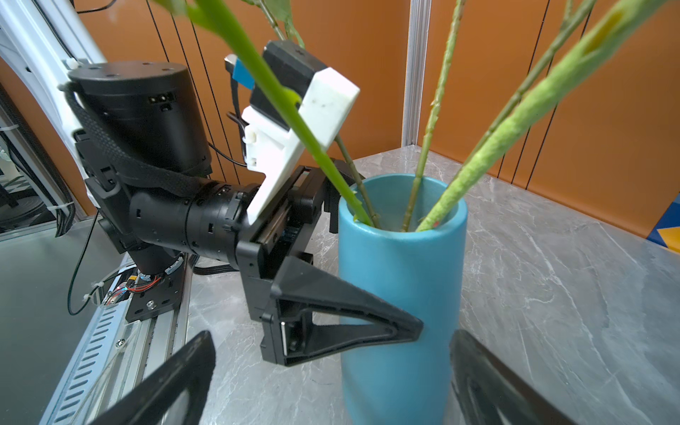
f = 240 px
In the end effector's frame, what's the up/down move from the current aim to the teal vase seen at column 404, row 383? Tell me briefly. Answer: Approximately 7 cm down.
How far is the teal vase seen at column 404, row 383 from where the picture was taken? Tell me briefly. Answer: Roughly 15 cm.
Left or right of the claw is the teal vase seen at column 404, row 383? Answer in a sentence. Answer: It's right for the teal vase seen at column 404, row 383.
